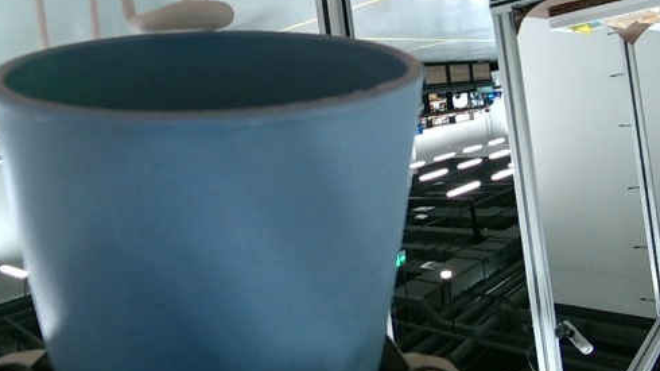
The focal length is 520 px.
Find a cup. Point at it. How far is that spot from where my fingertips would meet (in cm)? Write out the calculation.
Where the fingertips would meet: at (234, 312), depth: about 16.4 cm
Cup: at (210, 232), depth: about 7.8 cm
Ahead = object depth - fingertip depth = 7.8 - 16.4 = -8.6 cm
Right of the fingertips: about 0.2 cm
Down from the fingertips: about -4.5 cm
Distance = sqrt(ahead^2 + right^2 + down^2) = sqrt((-8.6)^2 + 0.2^2 + (-4.5)^2) = 9.7 cm
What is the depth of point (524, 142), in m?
1.171
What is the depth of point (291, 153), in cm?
7.7
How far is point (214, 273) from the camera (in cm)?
8.1
